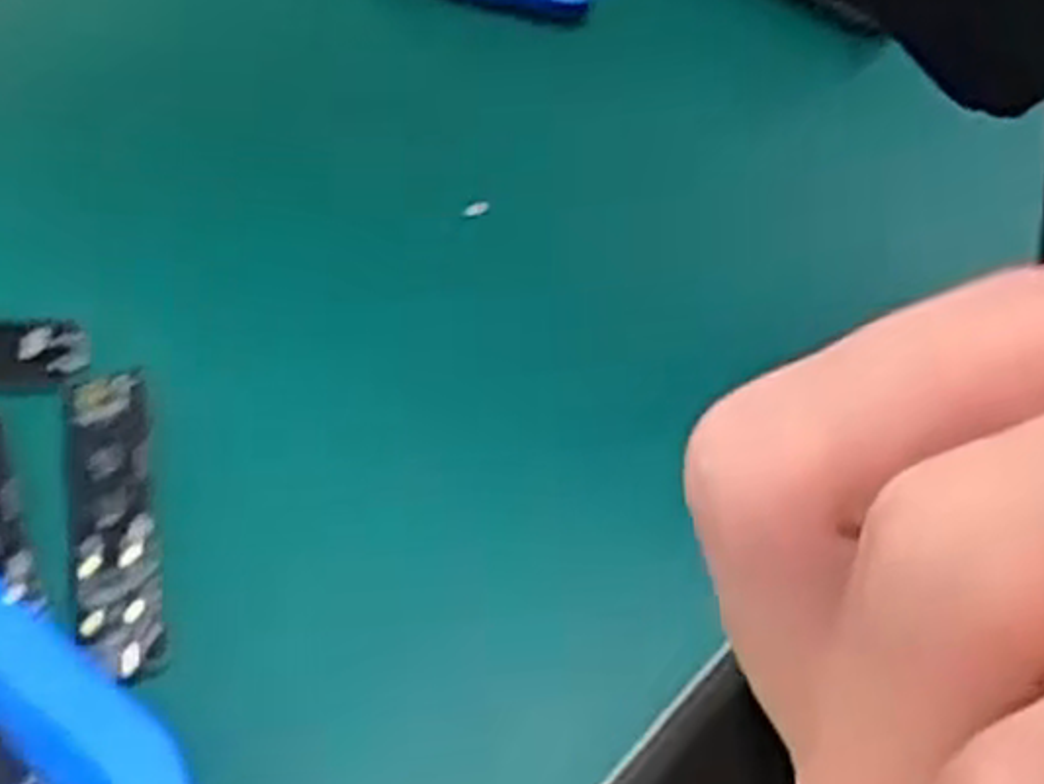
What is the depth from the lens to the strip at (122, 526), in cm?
40.8
